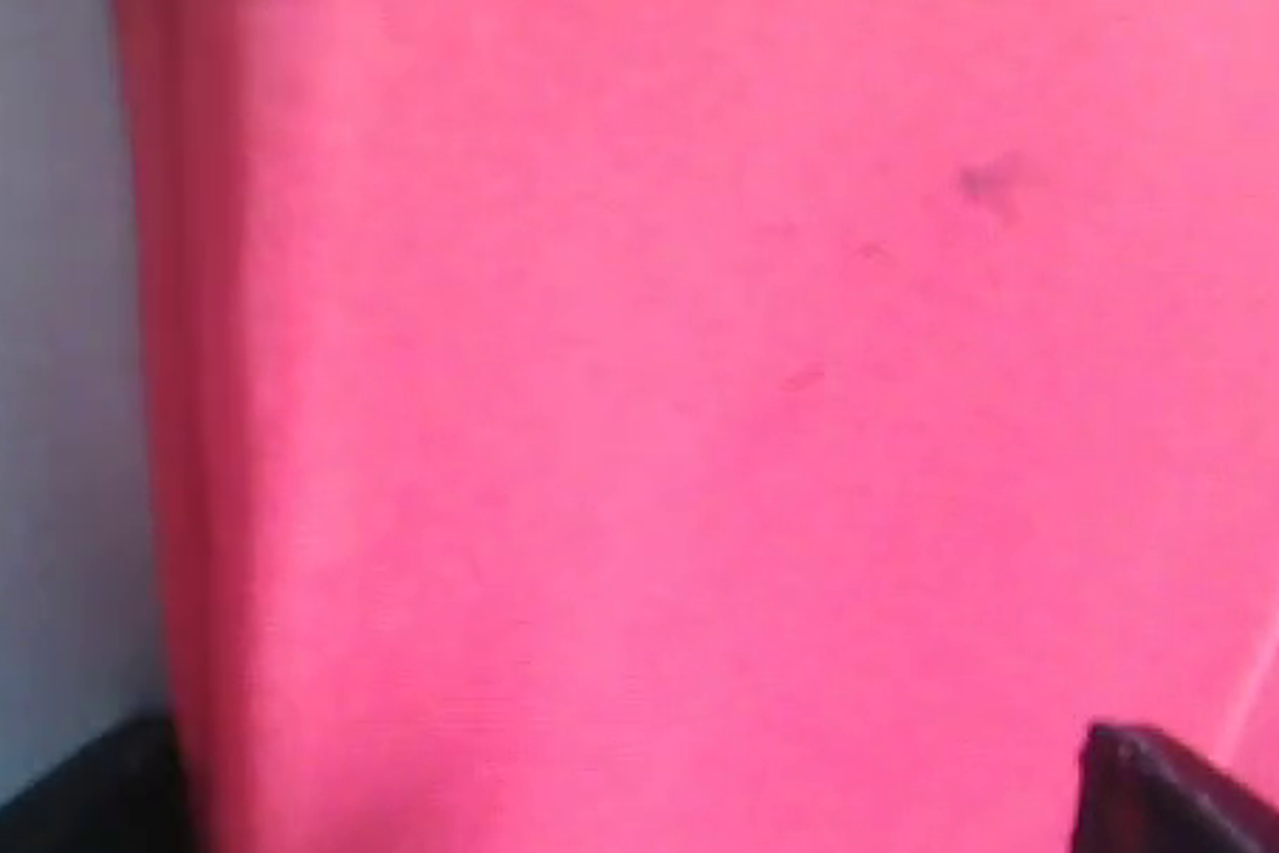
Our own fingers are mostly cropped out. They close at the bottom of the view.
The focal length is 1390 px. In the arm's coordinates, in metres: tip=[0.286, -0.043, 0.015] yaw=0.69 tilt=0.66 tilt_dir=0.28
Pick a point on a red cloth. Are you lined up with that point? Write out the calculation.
Red cloth: at (808, 320)
Spot straight below the gripper: (510, 659)
Gap right in the picture ≈ 0.040 m
Gap up in the picture ≈ 0.024 m
Picture right, in the arm's axes = (cos(yaw), sin(yaw)) = (cos(0.69), sin(0.69)) = (0.771, 0.637)
Picture up, in the arm's axes = (-sin(yaw), cos(yaw)) = (-0.637, 0.771)
Move = gap right * picture right + gap up * picture up = 0.040 * (0.771, 0.637) + 0.024 * (-0.637, 0.771) = (0.016, 0.044) m
Goal = tip + move = (0.286, -0.043) + (0.016, 0.044) = (0.302, 0.001) m
Length of the move = sqrt(0.016^2 + 0.044^2) = 0.047 m
Lined up (within 0.02 m)? 0.047 >= 0.02, so no
